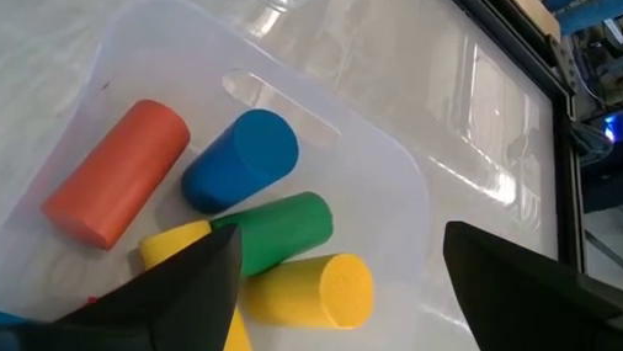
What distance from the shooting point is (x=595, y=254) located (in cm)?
233.2

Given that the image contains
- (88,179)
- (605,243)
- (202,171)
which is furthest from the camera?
(605,243)

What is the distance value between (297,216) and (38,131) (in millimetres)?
121

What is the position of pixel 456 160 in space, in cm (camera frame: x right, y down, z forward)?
(12.4, -1.3, 34.8)

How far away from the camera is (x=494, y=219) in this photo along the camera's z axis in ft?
1.164

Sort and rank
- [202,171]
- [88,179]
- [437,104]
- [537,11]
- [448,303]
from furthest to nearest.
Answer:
1. [537,11]
2. [437,104]
3. [448,303]
4. [202,171]
5. [88,179]

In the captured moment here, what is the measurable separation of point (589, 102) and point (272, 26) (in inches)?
130.08

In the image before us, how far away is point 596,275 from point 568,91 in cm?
227.2

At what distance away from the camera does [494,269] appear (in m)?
0.082

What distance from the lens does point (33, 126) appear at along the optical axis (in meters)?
0.169

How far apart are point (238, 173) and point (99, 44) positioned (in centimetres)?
10.8

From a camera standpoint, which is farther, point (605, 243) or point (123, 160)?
point (605, 243)

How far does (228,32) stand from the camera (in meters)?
0.246

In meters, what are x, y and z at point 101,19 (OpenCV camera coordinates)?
(-0.107, -0.080, 0.201)

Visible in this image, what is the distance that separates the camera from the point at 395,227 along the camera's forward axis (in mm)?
281

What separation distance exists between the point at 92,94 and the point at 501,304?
0.190 meters

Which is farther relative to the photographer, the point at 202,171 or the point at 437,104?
the point at 437,104

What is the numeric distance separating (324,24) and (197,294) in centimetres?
26.6

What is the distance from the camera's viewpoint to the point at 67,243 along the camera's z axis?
0.163 meters

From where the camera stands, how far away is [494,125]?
1.333ft

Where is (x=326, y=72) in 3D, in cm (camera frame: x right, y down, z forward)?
(1.1, -7.4, 28.8)

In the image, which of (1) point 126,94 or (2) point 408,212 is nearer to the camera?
(1) point 126,94

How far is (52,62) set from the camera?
0.595 ft
